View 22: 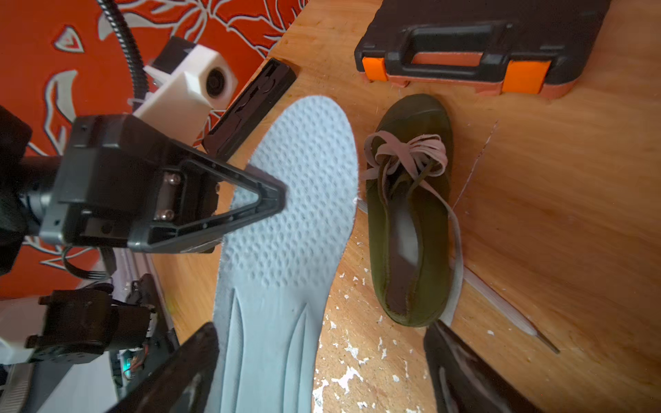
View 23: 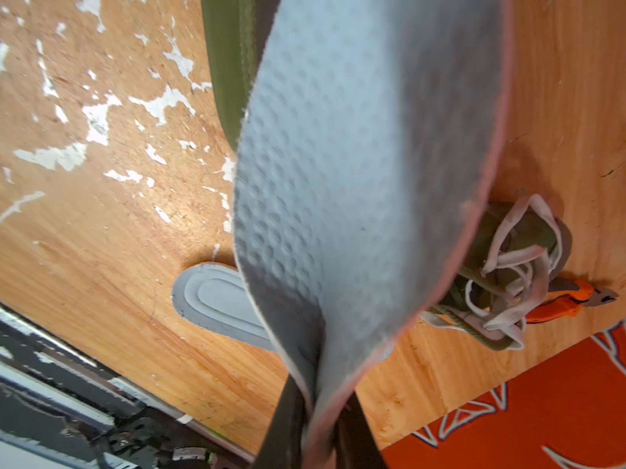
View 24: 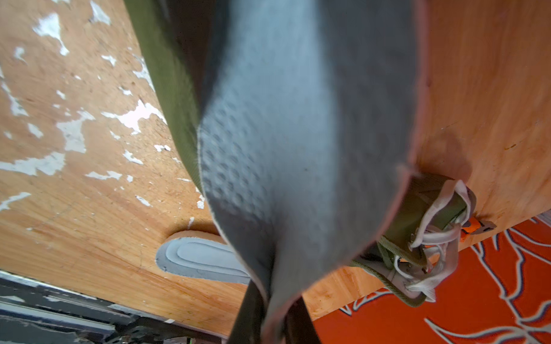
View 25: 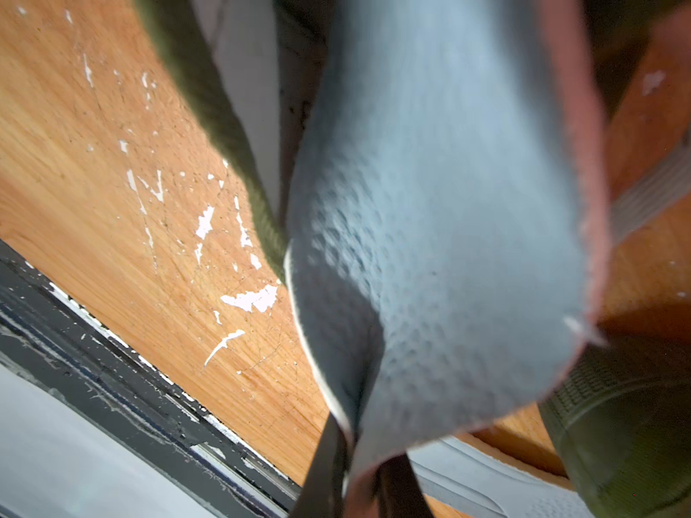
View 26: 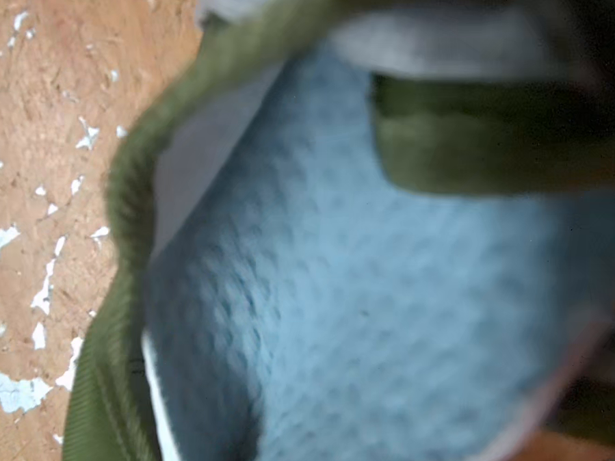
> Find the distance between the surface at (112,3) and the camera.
approx. 13.0 cm
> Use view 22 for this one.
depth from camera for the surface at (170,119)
approx. 15.0 cm
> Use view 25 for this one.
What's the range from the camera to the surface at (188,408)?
approx. 24.9 cm
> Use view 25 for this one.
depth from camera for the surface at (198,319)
approx. 19.7 cm
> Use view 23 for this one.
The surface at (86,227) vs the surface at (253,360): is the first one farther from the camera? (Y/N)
N
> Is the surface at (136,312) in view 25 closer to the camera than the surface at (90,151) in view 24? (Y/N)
N
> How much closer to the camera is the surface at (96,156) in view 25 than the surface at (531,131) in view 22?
10.6 cm
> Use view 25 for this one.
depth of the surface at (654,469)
approx. 9.5 cm
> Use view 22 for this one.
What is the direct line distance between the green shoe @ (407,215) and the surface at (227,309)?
approx. 18.1 cm
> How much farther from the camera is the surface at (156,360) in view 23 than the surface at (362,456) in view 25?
18.8 cm
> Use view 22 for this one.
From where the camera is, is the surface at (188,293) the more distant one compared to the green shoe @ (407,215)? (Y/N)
Y
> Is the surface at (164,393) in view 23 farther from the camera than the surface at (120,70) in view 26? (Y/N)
Y
